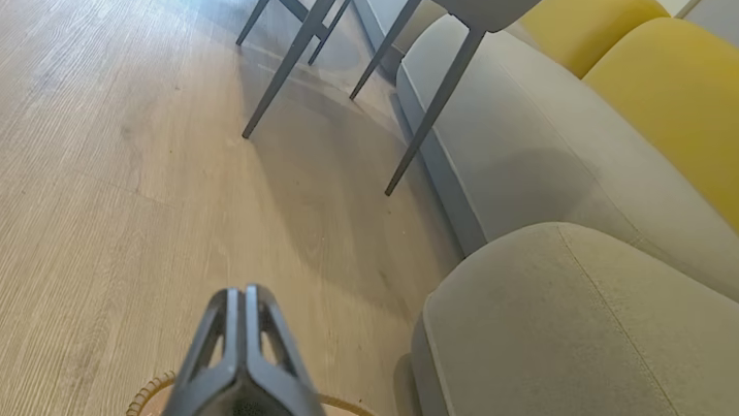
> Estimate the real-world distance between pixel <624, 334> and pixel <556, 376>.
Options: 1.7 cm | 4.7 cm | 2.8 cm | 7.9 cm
7.9 cm
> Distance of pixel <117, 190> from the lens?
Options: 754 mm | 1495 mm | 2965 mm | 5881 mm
754 mm
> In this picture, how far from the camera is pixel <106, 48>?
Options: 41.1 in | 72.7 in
41.1 in
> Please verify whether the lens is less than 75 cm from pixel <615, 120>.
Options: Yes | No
No
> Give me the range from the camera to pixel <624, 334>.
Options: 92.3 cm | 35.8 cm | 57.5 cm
57.5 cm
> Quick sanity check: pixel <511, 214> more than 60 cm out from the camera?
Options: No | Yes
Yes
